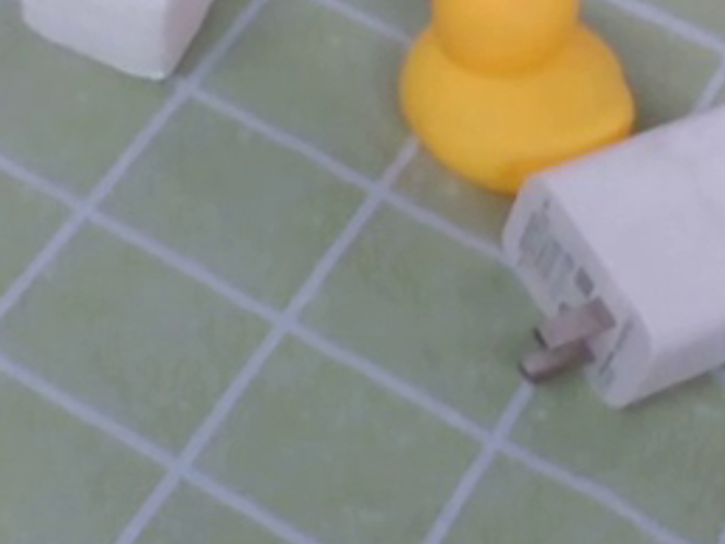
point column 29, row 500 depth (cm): 32.6
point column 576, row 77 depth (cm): 37.8
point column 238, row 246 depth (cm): 36.8
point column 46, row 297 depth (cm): 35.2
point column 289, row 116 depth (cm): 39.0
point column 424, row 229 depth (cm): 37.8
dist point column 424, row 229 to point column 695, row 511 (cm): 8.4
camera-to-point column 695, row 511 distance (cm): 35.0
